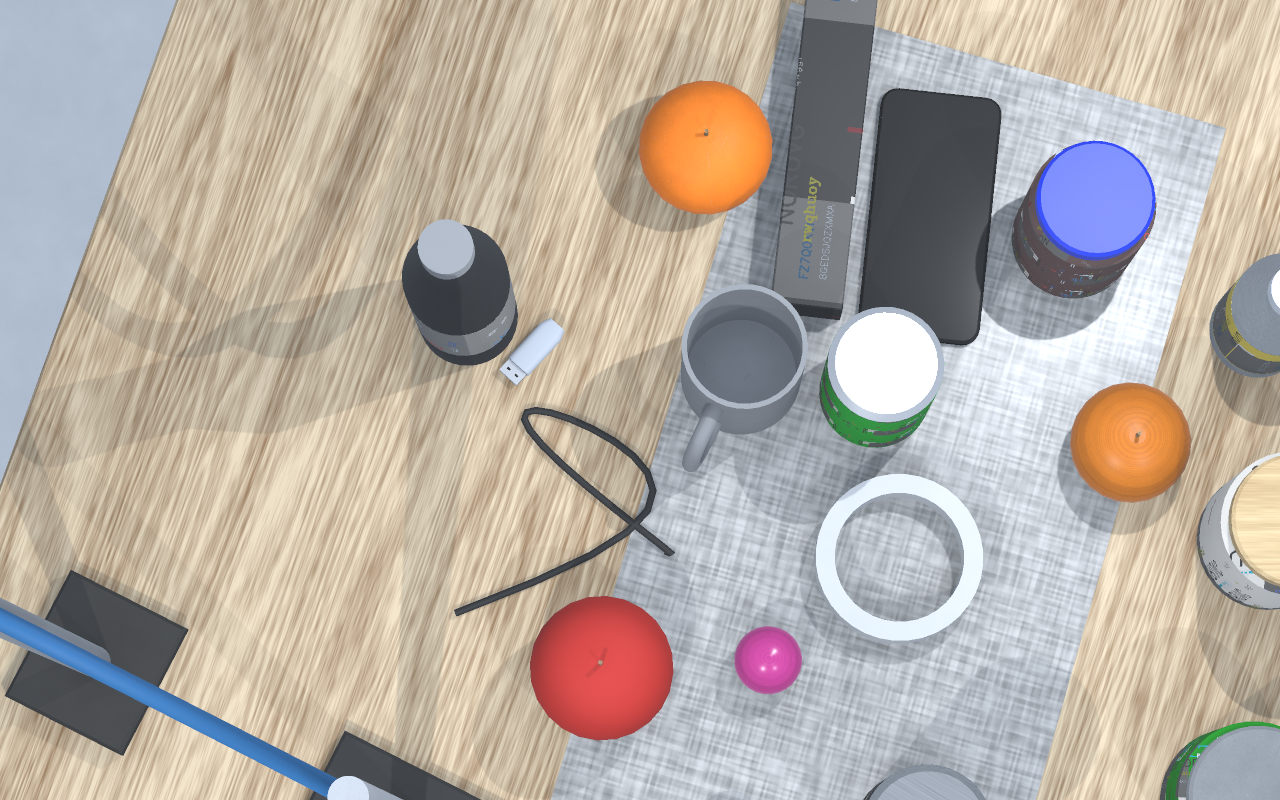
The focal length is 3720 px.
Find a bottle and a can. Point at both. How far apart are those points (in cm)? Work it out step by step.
Bottle: at (460, 293), depth ~ 205.1 cm
Can: at (881, 376), depth ~ 209.6 cm
Gap across the image ~ 24.0 cm
Depth gap = 209.6 - 205.1 = 4.5 cm
Straight-line distance = sqrt(gap across the image**2 + depth gap**2) = sqrt(24.0**2 + 4.5**2) = 24.4 cm
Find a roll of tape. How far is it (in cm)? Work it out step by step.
Position in the image: (922, 495)
Edges: (838, 618), (957, 498)
Span in the image = sqrt((957 - 838)**2 + (618 - 498)**2) = 169 px
Real span ~ 10.0 cm
Depth = focal length * real span / span in the image = 3720 * 10.0 / 169 = 220.1 cm
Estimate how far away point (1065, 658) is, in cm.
219.5
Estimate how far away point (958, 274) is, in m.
2.219
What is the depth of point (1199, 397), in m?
2.217
